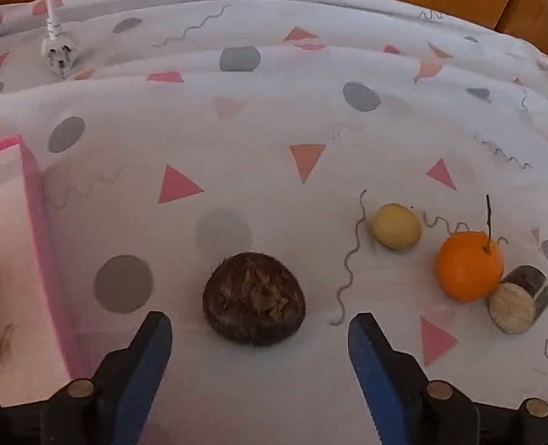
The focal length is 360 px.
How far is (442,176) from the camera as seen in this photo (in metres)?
0.238

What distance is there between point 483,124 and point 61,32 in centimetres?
37.8

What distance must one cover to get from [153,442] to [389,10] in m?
0.434

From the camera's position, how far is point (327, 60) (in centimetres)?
25.7

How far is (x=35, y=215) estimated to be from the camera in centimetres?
14.8

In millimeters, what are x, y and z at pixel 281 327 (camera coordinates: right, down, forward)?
(3, 45, 149)

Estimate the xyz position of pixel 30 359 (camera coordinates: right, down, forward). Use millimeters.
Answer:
(-115, 66, 131)

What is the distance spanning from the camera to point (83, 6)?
0.273 m

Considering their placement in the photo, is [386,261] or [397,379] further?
[386,261]

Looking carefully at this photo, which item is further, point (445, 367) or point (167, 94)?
point (167, 94)

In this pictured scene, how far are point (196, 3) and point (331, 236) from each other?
0.265 meters

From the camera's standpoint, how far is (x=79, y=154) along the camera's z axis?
0.648 ft

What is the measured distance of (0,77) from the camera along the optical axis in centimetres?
23.4

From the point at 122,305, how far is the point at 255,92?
17.2 cm

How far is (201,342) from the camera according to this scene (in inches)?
6.09

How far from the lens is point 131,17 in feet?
0.938

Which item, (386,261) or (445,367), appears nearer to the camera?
(445,367)
